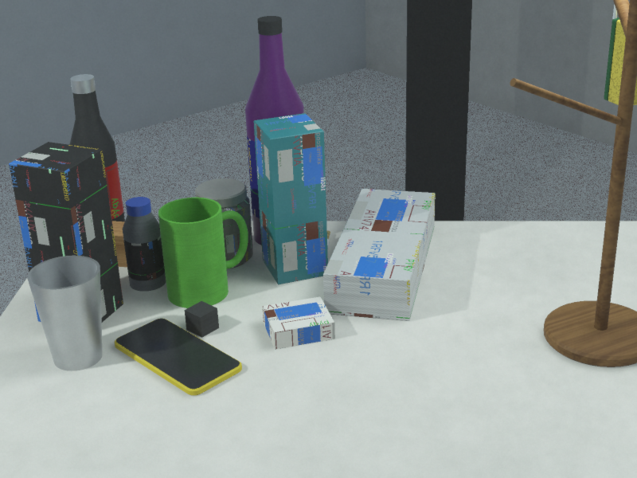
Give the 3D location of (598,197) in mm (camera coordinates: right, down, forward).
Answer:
(1011, -151, 3537)

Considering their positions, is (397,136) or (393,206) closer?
(393,206)

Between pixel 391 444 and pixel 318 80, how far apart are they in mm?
4079

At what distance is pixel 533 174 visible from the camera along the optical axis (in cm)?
374.6

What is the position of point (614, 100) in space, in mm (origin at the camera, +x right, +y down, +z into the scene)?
(316, -148, 1046)

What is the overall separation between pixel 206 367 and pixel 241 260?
0.243 meters

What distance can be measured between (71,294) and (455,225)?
57.1cm

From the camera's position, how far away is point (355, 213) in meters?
1.280

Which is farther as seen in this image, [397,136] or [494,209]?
[397,136]

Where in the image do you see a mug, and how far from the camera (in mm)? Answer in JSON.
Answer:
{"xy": [197, 250], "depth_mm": 1149}

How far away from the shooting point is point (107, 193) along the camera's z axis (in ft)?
3.700

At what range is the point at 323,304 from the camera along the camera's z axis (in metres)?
1.134

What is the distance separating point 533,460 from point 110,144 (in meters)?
0.691

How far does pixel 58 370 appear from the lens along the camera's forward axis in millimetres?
1071

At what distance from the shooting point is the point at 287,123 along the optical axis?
3.897ft

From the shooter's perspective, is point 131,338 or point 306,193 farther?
point 306,193

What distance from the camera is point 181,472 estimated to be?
2.996 ft

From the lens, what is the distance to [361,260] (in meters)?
1.162
